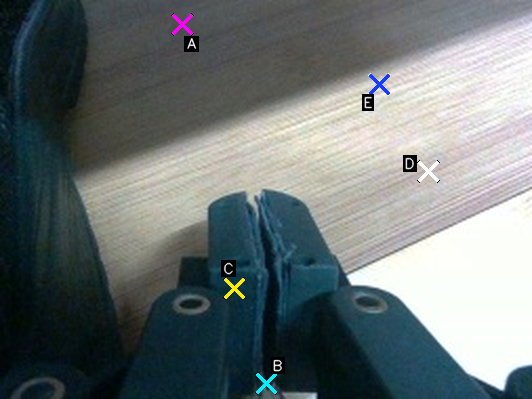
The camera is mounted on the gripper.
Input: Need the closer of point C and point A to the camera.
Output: The closer one is point C.
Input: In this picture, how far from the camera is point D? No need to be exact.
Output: 134 mm, roughly.
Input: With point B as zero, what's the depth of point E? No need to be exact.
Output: It's 71 mm farther away.
